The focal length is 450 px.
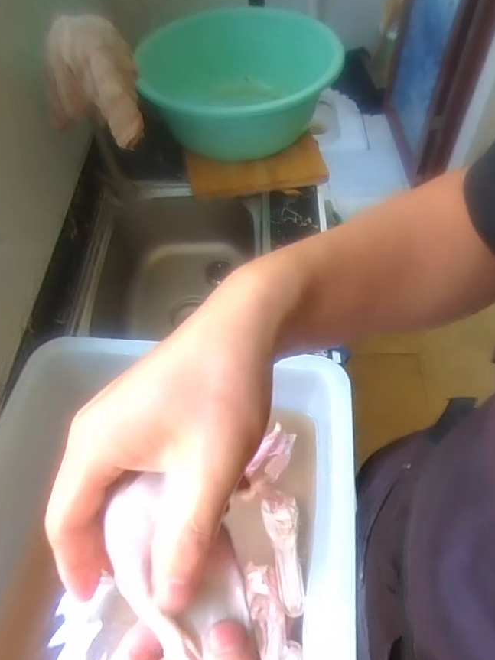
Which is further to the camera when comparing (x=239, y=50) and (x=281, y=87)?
(x=281, y=87)

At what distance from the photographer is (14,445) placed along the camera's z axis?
55.7 cm

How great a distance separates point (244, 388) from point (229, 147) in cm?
85.1

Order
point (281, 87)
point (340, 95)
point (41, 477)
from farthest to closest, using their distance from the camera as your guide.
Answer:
point (340, 95) → point (281, 87) → point (41, 477)

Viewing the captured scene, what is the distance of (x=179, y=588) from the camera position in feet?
0.582

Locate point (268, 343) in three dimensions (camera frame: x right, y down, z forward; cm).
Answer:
(0.9, 0.6, 19.3)

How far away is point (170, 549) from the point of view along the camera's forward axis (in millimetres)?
175

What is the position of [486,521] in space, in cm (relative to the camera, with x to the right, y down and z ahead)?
(12.9, 10.4, 24.4)

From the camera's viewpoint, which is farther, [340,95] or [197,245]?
[340,95]

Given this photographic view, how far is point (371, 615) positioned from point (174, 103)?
0.825 m

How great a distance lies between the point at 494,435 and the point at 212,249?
0.853 m

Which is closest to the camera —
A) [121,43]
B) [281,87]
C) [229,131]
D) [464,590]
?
[464,590]

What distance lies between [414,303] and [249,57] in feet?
3.607

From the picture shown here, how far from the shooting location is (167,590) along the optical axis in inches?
6.96

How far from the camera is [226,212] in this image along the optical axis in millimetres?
963

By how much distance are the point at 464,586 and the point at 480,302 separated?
17.3cm

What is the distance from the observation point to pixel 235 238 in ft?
3.295

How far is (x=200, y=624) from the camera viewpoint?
18.7 cm

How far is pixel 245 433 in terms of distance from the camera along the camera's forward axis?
18.0 centimetres

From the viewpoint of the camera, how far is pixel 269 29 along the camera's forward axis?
1056 millimetres

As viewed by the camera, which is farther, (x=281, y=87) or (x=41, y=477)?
(x=281, y=87)

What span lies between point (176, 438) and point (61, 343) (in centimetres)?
42.5

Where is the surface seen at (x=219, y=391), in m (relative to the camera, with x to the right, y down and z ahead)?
(-0.011, 0.024, 0.180)
